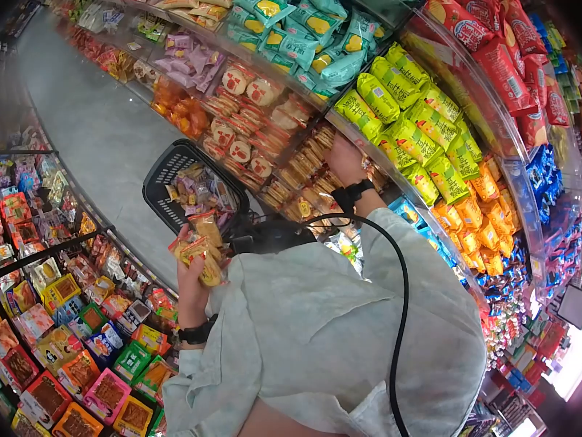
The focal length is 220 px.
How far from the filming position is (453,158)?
349mm

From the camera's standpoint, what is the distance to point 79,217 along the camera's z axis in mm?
1166

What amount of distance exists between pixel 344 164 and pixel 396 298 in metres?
0.329

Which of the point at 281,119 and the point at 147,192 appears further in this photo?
the point at 147,192

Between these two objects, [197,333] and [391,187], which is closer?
[197,333]

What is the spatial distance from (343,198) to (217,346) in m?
0.398

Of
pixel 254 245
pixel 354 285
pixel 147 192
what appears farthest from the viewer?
pixel 147 192

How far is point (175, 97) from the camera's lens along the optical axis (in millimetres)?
679

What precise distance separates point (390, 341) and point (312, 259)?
246 mm

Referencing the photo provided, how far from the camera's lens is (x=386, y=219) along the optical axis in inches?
15.86

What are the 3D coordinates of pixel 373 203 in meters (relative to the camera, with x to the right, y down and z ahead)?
(0.171, -0.031, 0.444)

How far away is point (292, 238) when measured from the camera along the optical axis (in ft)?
1.667

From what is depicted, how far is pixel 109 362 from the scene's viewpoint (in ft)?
2.340

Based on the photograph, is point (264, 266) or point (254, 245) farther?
point (254, 245)

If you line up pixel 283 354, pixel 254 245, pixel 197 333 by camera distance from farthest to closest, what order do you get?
pixel 254 245 > pixel 197 333 > pixel 283 354

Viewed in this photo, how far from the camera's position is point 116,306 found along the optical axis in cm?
99.0

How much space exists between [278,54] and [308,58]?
0.067 meters

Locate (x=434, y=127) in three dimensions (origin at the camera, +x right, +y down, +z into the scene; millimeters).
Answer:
(261, -164, 320)

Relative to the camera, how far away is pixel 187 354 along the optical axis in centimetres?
35.2

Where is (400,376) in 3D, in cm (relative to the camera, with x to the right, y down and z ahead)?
(10.0, 14.2, 14.6)

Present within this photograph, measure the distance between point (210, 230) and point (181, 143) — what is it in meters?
0.750

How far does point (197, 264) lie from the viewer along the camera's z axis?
0.349 m

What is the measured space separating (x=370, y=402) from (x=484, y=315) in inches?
33.98
